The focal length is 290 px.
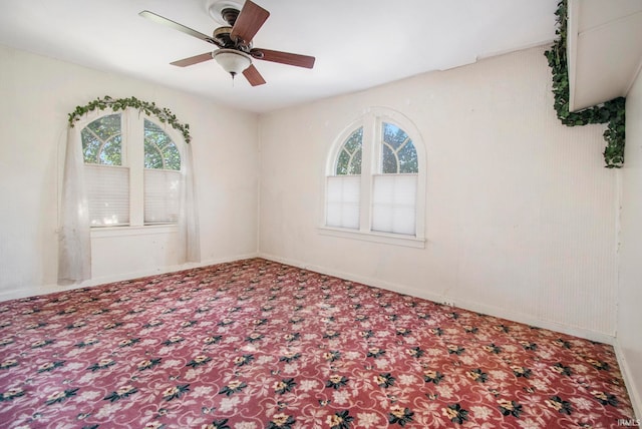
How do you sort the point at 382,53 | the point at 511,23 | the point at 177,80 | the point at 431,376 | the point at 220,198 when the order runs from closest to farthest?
the point at 431,376 → the point at 511,23 → the point at 382,53 → the point at 177,80 → the point at 220,198

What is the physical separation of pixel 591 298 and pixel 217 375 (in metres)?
3.37

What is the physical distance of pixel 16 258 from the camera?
347cm

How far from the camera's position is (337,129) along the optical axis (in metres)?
4.69

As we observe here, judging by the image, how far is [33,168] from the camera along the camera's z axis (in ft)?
11.6

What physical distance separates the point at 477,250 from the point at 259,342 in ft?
8.47

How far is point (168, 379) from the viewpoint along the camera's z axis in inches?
81.4

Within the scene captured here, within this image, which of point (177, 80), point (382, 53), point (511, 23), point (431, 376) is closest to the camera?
point (431, 376)

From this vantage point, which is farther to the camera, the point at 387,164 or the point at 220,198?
the point at 220,198

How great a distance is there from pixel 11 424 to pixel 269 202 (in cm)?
444

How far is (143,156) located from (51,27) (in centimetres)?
178

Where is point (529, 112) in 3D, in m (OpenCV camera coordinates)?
(2.15, -1.05, 3.05)

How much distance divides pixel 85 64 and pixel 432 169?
4.63 meters

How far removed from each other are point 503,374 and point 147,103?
5.29 meters

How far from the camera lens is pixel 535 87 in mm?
3018

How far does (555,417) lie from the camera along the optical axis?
177 cm

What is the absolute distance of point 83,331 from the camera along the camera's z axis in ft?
8.95

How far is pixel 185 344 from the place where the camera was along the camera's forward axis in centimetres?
255

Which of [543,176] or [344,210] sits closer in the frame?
[543,176]

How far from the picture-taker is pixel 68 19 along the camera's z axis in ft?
9.05

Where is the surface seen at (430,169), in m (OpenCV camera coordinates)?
(1.40, -0.57, 3.75)

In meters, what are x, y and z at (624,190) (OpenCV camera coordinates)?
(2.59, -0.20, 2.52)

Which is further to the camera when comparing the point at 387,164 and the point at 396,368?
the point at 387,164
